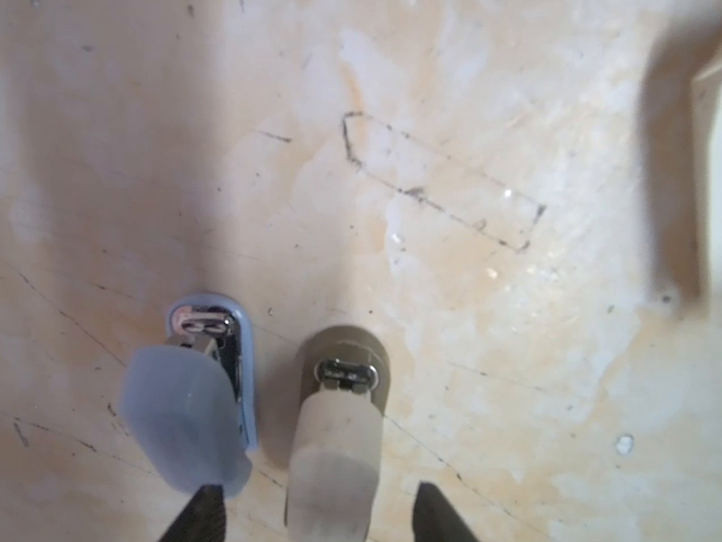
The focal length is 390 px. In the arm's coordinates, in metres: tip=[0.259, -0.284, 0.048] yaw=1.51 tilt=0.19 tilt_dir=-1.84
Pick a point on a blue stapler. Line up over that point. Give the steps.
Blue stapler: at (185, 402)
Going straight down, the gripper lands at: (315, 504)
Gap right in the picture ~ -0.032 m
Gap up in the picture ~ 0.023 m
Picture right, in the arm's axes = (cos(yaw), sin(yaw)) = (cos(1.51), sin(1.51)) = (0.061, 0.998)
Picture up, in the arm's axes = (-sin(yaw), cos(yaw)) = (-0.998, 0.061)
Move = gap right * picture right + gap up * picture up = -0.032 * (0.061, 0.998) + 0.023 * (-0.998, 0.061) = (-0.025, -0.031) m
New position = tip + move = (0.259, -0.284) + (-0.025, -0.031) = (0.234, -0.315) m
Distance to move = sqrt((-0.025)**2 + (-0.031)**2) = 0.040 m
Lined up to begin with (within 0.02 m)? 0.040 >= 0.02, so no
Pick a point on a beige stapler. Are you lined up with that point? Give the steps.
Beige stapler: at (333, 436)
Going straight down, the gripper lands at: (315, 504)
Gap right in the picture ~ 0.004 m
Gap up in the picture ~ 0.018 m
Picture right, in the arm's axes = (cos(yaw), sin(yaw)) = (cos(1.51), sin(1.51)) = (0.061, 0.998)
Picture up, in the arm's axes = (-sin(yaw), cos(yaw)) = (-0.998, 0.061)
Move = gap right * picture right + gap up * picture up = 0.004 * (0.061, 0.998) + 0.018 * (-0.998, 0.061) = (-0.018, 0.005) m
New position = tip + move = (0.259, -0.284) + (-0.018, 0.005) = (0.241, -0.279) m
Distance to move = sqrt((-0.018)**2 + 0.005**2) = 0.019 m
Lined up (within 0.02 m)? 0.019 < 0.02, so yes
